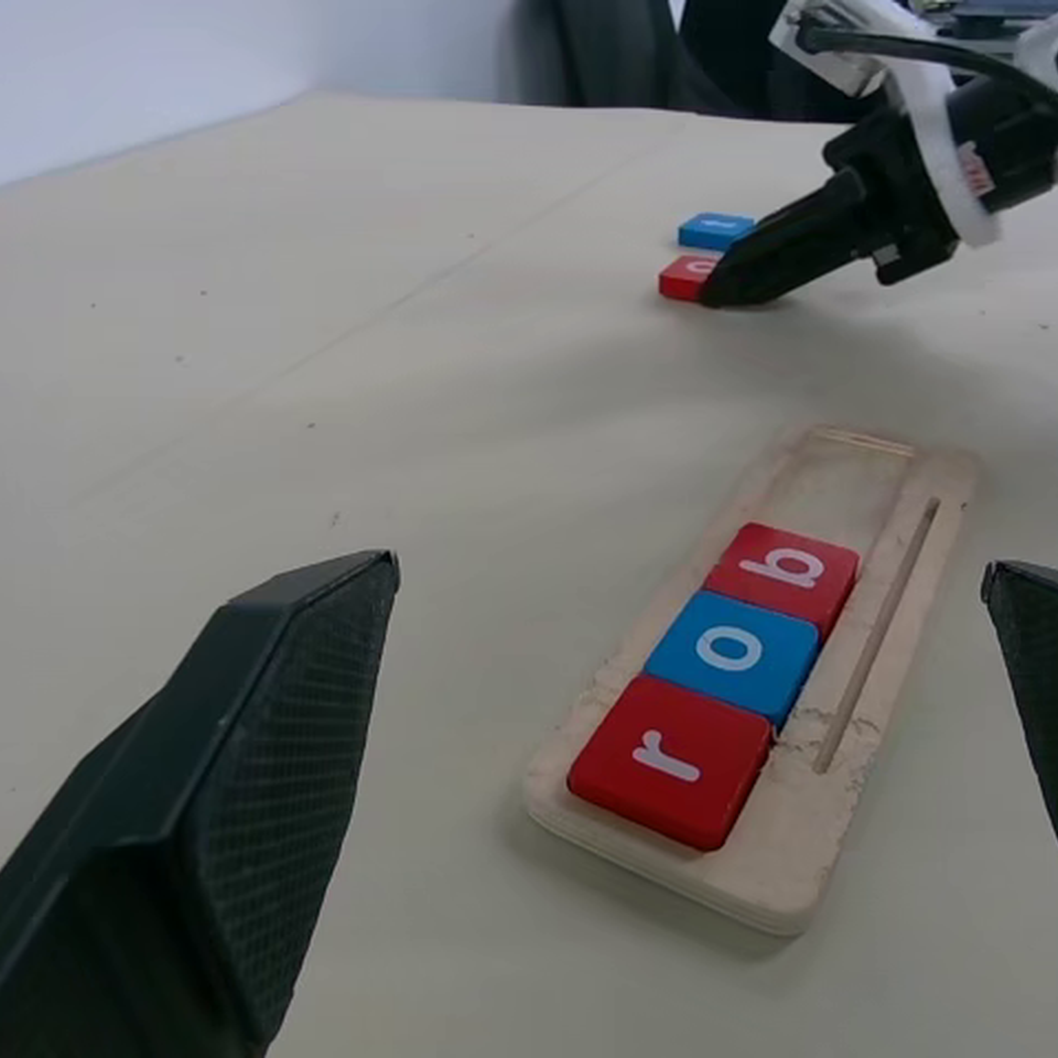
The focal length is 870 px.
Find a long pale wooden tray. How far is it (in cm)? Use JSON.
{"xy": [889, 501], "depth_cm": 24.7}
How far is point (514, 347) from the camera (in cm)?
35.6
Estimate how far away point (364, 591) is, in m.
0.093
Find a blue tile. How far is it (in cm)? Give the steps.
Pixel: (732, 651)
Opposite edges: (672, 625), (803, 679)
Apparent size = √((803 - 672)² + (679 - 625)²) = 142 px
Physical size ≈ 3.1 cm
Distance = focal length × physical size / apparent size = 870 × 3.1 / 142 = 19.0 cm
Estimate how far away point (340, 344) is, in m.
0.362
